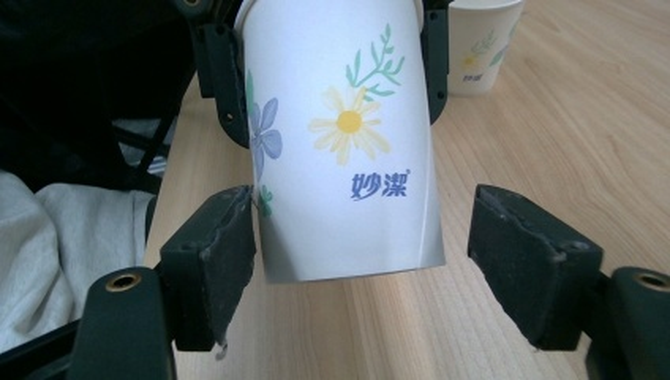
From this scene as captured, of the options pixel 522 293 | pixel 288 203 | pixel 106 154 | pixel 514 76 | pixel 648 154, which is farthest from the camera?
pixel 106 154

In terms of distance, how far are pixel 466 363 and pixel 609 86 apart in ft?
0.881

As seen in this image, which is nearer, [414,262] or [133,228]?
[414,262]

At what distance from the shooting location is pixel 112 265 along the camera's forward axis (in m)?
0.258

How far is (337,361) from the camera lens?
0.180 meters

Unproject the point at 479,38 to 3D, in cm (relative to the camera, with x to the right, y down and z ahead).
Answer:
(11.1, -11.6, 26.0)

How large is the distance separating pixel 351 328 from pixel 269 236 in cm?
12.4

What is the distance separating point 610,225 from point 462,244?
3.54 inches

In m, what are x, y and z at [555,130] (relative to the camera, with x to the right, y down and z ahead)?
(0.172, -0.047, 0.264)

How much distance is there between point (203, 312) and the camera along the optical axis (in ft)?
0.212

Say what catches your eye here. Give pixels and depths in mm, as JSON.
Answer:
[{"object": "cup", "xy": [340, 135], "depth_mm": 88}]

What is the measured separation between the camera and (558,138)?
25.8 cm

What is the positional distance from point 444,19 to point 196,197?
22.1 centimetres

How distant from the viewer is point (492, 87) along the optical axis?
30.7cm

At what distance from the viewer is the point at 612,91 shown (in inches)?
11.17

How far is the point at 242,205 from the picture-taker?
86 mm

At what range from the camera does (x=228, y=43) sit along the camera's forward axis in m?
0.110

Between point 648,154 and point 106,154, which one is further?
point 106,154
